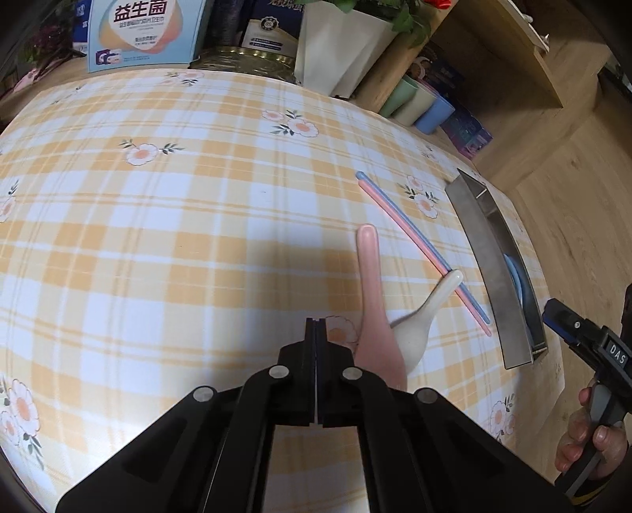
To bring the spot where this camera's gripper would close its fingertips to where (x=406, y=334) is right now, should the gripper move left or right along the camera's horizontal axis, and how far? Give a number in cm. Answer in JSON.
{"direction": "right", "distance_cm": 6.7}

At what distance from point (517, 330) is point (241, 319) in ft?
0.925

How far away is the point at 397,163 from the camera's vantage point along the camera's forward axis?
0.294 m

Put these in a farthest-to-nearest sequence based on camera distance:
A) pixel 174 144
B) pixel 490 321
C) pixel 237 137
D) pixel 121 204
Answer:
pixel 490 321
pixel 237 137
pixel 174 144
pixel 121 204

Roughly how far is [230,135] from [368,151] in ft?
0.551

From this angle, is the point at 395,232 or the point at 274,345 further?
the point at 395,232

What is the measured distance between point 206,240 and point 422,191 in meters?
0.265

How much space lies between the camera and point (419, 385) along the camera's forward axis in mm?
158

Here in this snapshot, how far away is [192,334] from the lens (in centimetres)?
12.0

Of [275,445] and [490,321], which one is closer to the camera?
[275,445]

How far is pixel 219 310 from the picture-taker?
13.2cm

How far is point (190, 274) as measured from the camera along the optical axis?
13.5cm

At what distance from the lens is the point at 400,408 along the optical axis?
0.064 meters

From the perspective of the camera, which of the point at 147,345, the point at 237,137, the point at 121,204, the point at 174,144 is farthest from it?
the point at 237,137

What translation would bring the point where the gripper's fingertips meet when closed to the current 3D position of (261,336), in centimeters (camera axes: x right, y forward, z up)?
(-3.1, 0.5, -0.8)

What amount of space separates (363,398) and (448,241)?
25.0 centimetres

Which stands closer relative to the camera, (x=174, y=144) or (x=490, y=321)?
(x=174, y=144)

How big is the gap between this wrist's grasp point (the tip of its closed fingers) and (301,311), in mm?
23

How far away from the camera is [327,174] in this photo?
0.224 meters

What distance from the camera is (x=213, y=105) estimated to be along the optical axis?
21.7cm

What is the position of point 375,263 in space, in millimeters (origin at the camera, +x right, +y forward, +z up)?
(48, 190, 0)

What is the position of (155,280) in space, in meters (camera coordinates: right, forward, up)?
(-0.096, 0.124, -0.011)

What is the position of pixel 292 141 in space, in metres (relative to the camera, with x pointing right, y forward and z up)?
(-0.023, 0.230, 0.126)

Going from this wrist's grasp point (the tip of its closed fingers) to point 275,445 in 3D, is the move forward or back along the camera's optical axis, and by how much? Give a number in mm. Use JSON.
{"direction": "back", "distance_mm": 23}

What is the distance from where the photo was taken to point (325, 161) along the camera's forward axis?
233mm

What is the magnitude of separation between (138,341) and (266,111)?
0.264m

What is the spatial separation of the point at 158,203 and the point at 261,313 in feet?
0.356
